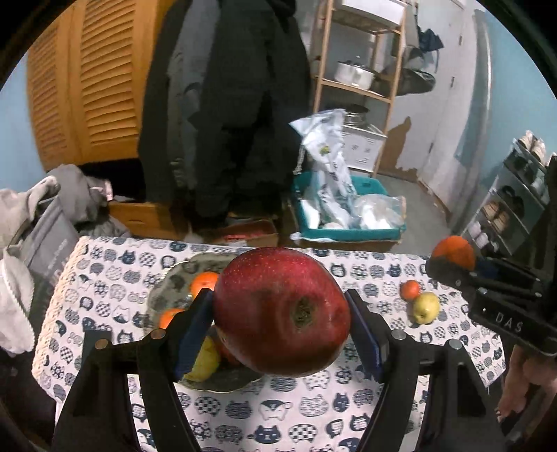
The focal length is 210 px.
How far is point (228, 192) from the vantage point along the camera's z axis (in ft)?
1.918

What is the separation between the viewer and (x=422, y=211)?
136.5 centimetres

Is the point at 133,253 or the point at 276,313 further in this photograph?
the point at 133,253

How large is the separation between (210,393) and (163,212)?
26.87 inches

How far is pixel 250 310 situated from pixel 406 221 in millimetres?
1459

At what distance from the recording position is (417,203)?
1432 millimetres

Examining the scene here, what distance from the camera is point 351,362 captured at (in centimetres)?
30.1

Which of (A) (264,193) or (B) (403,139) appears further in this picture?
(B) (403,139)

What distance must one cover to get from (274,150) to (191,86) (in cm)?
29.0

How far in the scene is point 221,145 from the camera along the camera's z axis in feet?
1.511

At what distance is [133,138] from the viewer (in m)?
0.525

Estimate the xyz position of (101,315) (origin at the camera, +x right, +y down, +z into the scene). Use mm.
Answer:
(-353, 162, 297)

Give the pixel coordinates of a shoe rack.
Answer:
(515,195)

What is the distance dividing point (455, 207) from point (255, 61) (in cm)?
162.8

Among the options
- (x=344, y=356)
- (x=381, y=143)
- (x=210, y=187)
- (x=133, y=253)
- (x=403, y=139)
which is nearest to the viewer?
(x=344, y=356)

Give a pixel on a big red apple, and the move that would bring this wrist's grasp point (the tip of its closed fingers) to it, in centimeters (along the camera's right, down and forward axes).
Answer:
[282,311], offset (0.2, -0.5, -5.3)

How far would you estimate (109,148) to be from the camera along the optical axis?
1.761ft

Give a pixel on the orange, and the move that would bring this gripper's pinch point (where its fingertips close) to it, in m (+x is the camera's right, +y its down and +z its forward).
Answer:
(452,251), offset (0.142, -0.021, -0.001)

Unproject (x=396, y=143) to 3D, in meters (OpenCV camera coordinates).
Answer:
(0.991, -0.761, 1.458)

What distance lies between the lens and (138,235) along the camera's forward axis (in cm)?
82.3
